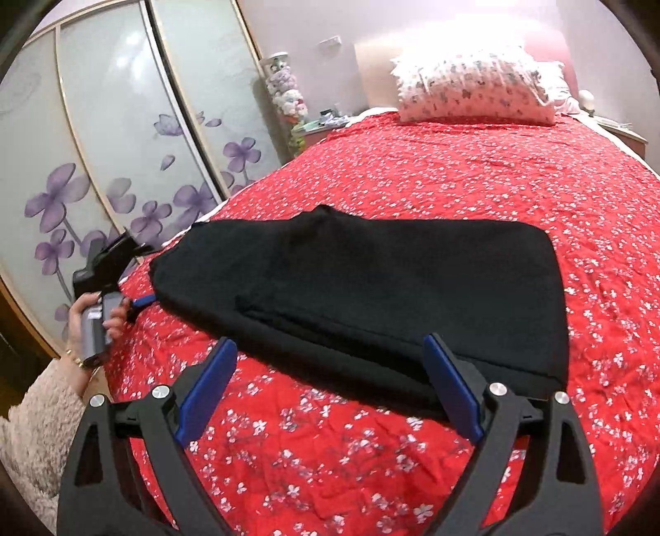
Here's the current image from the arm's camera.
1. The red bedspread at (453, 173) is how far from the camera?
[A] 707 mm
[B] 429 mm
B
2. distance from camera to the surface at (364, 449)?
[A] 331 mm
[B] 71 mm
[C] 198 mm
[D] 119 mm
D
3. The red bedspread at (453, 173) from the surface at (147, 195), distance?
[A] 3136 mm
[B] 6192 mm
[C] 1588 mm
C
4. Find the distance between the surface at (147, 195) and the camera.
[A] 568 mm
[B] 1202 mm
[C] 826 mm
B
5. For this image, determine the depth of the surface at (258, 413).
[A] 90 mm
[B] 154 mm
B
6. Compare the depth of the surface at (377, 363) and the surface at (230, 358); which is closer to the camera?
[A] the surface at (377, 363)
[B] the surface at (230, 358)
B
